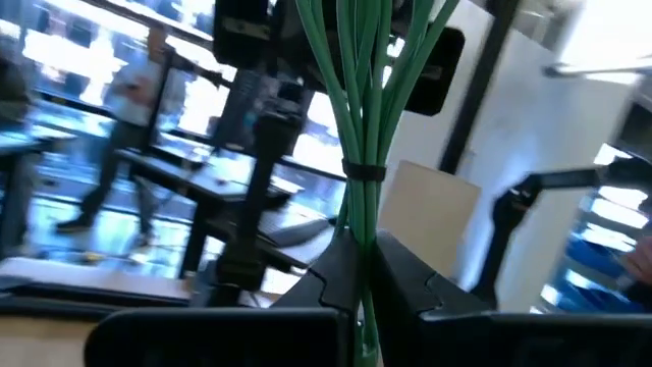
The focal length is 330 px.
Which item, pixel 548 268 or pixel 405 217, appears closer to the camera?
pixel 405 217

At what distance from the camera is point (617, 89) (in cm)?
269.9

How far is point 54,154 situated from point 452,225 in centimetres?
233.3

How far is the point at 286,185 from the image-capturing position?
150.4 cm

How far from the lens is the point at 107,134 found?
2491mm

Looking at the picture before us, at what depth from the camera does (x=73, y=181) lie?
2665 millimetres

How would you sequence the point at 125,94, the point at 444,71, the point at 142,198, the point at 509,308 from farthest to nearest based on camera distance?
the point at 509,308
the point at 142,198
the point at 125,94
the point at 444,71

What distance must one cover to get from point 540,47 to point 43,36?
4.20m

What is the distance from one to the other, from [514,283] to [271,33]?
3.43m

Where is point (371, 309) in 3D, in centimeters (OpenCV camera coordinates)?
(1.2, 3.5, 9.5)

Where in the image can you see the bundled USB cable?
[359, 121]

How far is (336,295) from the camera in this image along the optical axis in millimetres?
64

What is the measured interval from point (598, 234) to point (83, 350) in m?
4.43

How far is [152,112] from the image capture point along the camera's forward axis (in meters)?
1.16

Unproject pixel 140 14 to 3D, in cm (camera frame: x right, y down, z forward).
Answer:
(-164.8, -150.0, 284.5)

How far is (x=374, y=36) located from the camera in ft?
0.31

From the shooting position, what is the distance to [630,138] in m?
3.65

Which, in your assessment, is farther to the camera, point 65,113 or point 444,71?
point 65,113
